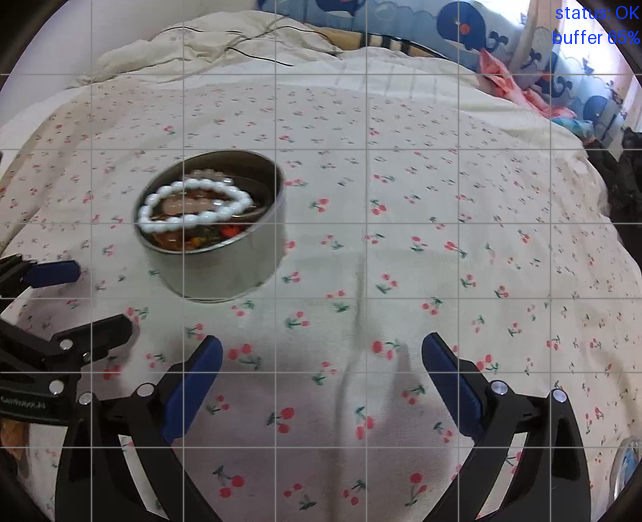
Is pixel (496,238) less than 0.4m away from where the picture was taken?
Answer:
Yes.
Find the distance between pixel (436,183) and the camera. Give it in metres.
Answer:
0.211m.
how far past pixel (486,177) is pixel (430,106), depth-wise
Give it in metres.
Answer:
0.117m.
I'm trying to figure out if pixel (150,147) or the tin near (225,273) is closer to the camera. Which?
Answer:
The tin near (225,273).
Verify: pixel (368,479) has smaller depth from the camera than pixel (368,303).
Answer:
Yes.
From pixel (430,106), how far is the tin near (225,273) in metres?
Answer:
0.448m.
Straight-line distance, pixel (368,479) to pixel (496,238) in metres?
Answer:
0.199m.
